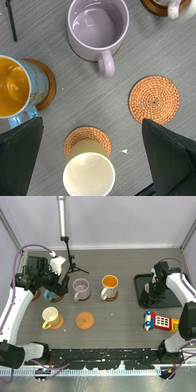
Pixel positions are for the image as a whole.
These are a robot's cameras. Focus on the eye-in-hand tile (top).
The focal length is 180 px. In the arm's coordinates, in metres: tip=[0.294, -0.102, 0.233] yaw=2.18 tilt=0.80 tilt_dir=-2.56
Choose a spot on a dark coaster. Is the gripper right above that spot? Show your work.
Dark coaster: at (52, 87)
Going straight down, the gripper lands at: (89, 99)
Gap right in the image ≈ -0.075 m
Gap up in the image ≈ 0.027 m
Image right, in the arm's axes = (cos(yaw), sin(yaw)) = (cos(2.18), sin(2.18)) = (-0.572, 0.820)
Image up, in the arm's axes = (-sin(yaw), cos(yaw)) = (-0.820, -0.572)
Move = gap right × image right + gap up × image up = -0.075 × (-0.572, 0.820) + 0.027 × (-0.820, -0.572) = (0.021, -0.077) m
Goal = tip + move = (0.294, -0.102) + (0.021, -0.077) = (0.315, -0.179) m
Length of the move = √(0.021² + (-0.077)²) = 0.080 m
Lined up (within 0.02 m)? 0.080 ≥ 0.02, so no
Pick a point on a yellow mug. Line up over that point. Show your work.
Yellow mug: at (89, 173)
Going straight down, the gripper lands at: (89, 99)
Gap right in the image ≈ -0.002 m
Gap up in the image ≈ -0.132 m
Image right, in the arm's axes = (cos(yaw), sin(yaw)) = (cos(2.18), sin(2.18)) = (-0.572, 0.820)
Image up, in the arm's axes = (-sin(yaw), cos(yaw)) = (-0.820, -0.572)
Move = gap right × image right + gap up × image up = -0.002 × (-0.572, 0.820) + (-0.132) × (-0.820, -0.572) = (0.109, 0.074) m
Goal = tip + move = (0.294, -0.102) + (0.109, 0.074) = (0.403, -0.028) m
Length of the move = √(0.109² + 0.074²) = 0.132 m
Lined up before the move (within 0.02 m)? 0.132 ≥ 0.02, so no
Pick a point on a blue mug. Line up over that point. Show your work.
Blue mug: at (0, 87)
Going straight down, the gripper lands at: (89, 99)
Gap right in the image ≈ -0.161 m
Gap up in the image ≈ 0.026 m
Image right, in the arm's axes = (cos(yaw), sin(yaw)) = (cos(2.18), sin(2.18)) = (-0.572, 0.820)
Image up, in the arm's axes = (-sin(yaw), cos(yaw)) = (-0.820, -0.572)
Move = gap right × image right + gap up × image up = -0.161 × (-0.572, 0.820) + 0.026 × (-0.820, -0.572) = (0.071, -0.147) m
Goal = tip + move = (0.294, -0.102) + (0.071, -0.147) = (0.365, -0.249) m
Length of the move = √(0.071² + (-0.147)²) = 0.163 m
Lined up before the move (within 0.02 m)? 0.163 ≥ 0.02, so no
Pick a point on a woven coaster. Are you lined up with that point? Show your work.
Woven coaster: at (87, 134)
Going straight down, the gripper lands at: (89, 99)
Gap right in the image ≈ -0.005 m
Gap up in the image ≈ -0.071 m
Image right, in the arm's axes = (cos(yaw), sin(yaw)) = (cos(2.18), sin(2.18)) = (-0.572, 0.820)
Image up, in the arm's axes = (-sin(yaw), cos(yaw)) = (-0.820, -0.572)
Move = gap right × image right + gap up × image up = -0.005 × (-0.572, 0.820) + (-0.071) × (-0.820, -0.572) = (0.061, 0.037) m
Goal = tip + move = (0.294, -0.102) + (0.061, 0.037) = (0.355, -0.065) m
Length of the move = √(0.061² + 0.037²) = 0.071 m
Lined up (within 0.02 m)? 0.071 ≥ 0.02, so no
